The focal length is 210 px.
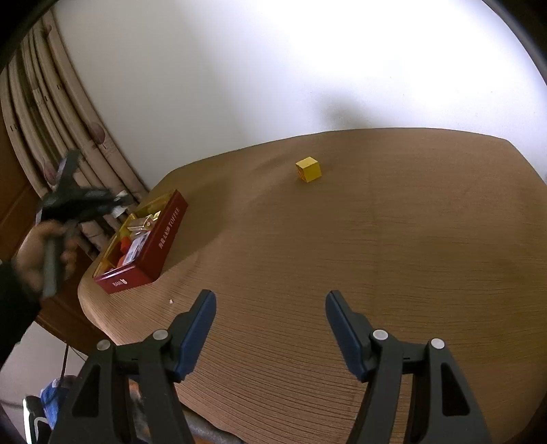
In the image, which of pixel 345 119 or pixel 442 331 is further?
pixel 345 119

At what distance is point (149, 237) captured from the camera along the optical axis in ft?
1.081

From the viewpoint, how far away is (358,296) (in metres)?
0.195

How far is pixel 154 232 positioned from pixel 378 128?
55.2 centimetres

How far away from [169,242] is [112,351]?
1.158ft

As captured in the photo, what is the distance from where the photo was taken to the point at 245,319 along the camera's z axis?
22.2 cm

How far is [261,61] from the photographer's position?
0.402m

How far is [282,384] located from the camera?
15.8cm

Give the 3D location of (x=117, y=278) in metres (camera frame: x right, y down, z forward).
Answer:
(-0.287, 0.082, 0.306)

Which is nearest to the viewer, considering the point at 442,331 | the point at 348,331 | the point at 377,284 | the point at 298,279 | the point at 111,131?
the point at 348,331

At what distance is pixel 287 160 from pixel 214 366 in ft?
1.382

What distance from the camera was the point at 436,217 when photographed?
0.217m

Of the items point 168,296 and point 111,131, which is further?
point 111,131

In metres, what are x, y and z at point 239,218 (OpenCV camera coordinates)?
(-0.058, -0.028, 0.363)

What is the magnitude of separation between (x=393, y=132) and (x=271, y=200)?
0.342 metres

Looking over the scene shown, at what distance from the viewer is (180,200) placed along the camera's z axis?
450 millimetres

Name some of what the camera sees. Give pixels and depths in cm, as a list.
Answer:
- yellow cube [309, 169]: 35.3 cm
- red tin [160, 239]: 35.1 cm

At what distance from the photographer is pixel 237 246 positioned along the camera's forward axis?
12.24 inches
